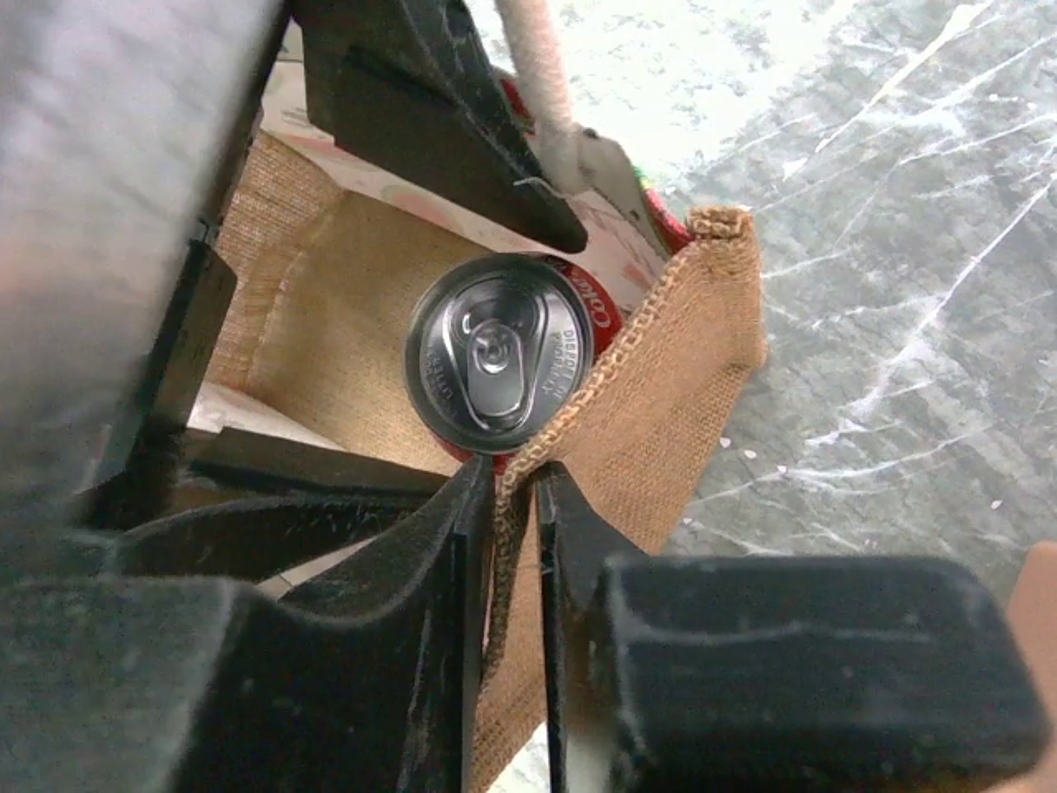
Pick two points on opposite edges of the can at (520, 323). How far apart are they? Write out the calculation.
Physical size ~ 5.8 cm
Endpoints: (423, 421), (576, 267)
Apparent size = sqrt((576 - 423)**2 + (421 - 267)**2) = 217 px
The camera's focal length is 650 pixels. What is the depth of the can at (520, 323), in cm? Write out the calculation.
Depth = focal length * physical size / apparent size = 650 * 5.8 / 217 = 17.4 cm
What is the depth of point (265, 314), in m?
0.331
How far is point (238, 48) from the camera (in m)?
0.093
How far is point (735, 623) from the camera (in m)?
0.033
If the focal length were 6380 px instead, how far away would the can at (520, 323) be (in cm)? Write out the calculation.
Depth = focal length * physical size / apparent size = 6380 * 5.8 / 217 = 170.5 cm
